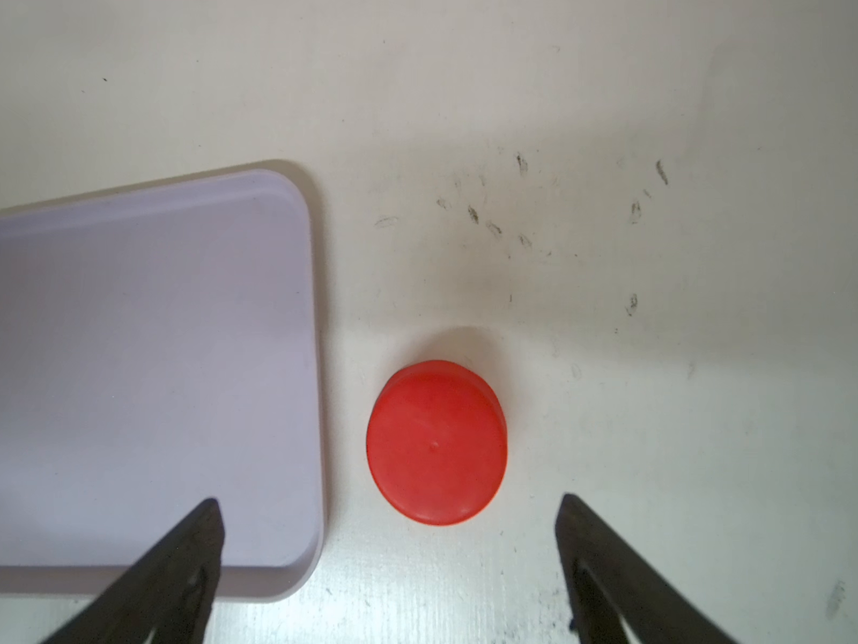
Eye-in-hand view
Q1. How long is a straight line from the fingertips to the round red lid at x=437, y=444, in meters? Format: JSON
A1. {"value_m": 0.074}

